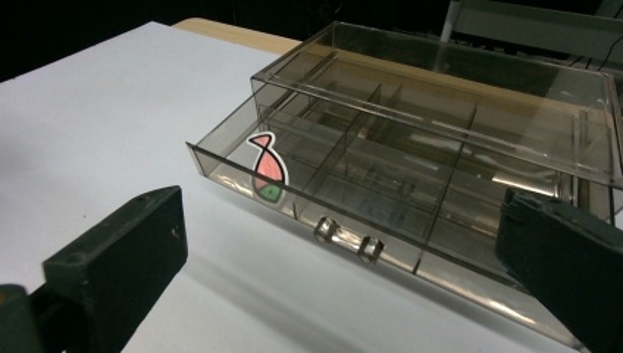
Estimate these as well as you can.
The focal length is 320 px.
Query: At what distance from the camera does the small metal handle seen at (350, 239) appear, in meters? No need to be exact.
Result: Close to 0.16 meters.
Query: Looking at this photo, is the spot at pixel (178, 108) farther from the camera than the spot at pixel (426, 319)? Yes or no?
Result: Yes
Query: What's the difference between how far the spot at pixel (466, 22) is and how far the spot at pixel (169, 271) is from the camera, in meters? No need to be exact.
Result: Looks like 1.28 meters.
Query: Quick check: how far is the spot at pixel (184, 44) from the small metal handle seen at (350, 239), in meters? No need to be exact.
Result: About 0.49 meters.
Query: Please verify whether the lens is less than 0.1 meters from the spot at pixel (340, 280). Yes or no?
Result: No
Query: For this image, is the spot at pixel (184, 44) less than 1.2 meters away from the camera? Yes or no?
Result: Yes
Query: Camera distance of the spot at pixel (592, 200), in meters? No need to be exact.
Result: Approximately 0.17 meters.
